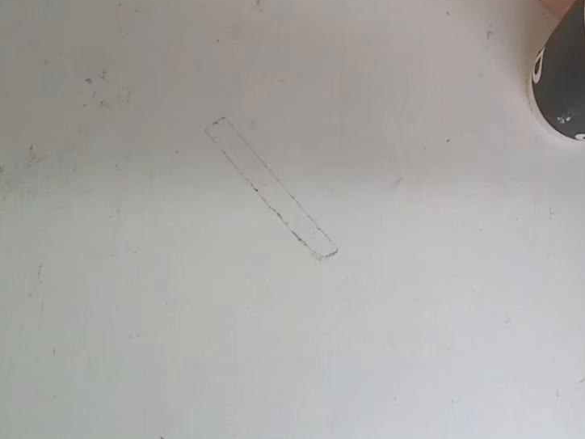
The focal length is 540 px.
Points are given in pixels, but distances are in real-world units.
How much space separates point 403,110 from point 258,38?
0.282ft

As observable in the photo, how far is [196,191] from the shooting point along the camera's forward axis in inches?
11.99

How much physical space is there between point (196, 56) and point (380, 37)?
3.88 inches

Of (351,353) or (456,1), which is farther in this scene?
(456,1)

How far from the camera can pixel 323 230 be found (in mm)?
300

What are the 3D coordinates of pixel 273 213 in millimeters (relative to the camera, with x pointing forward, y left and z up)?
(302, 6, 4)

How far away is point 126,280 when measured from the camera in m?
0.300

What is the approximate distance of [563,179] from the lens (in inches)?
11.81

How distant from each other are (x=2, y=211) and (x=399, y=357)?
197 mm

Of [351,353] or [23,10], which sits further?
[23,10]

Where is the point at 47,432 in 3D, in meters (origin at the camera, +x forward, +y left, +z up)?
(0.293, 0.100, -0.087)

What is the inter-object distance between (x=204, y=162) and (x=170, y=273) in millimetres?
54

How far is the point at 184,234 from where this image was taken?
0.302 m

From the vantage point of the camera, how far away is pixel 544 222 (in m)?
0.298

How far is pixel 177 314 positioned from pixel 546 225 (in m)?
0.203

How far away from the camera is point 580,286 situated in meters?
0.292

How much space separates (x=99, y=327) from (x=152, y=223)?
50mm

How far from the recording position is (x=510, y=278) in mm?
294

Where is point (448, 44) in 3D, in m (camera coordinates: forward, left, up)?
(0.312, -0.092, 0.099)

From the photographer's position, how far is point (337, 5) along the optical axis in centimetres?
31.5

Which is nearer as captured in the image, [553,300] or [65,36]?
[553,300]
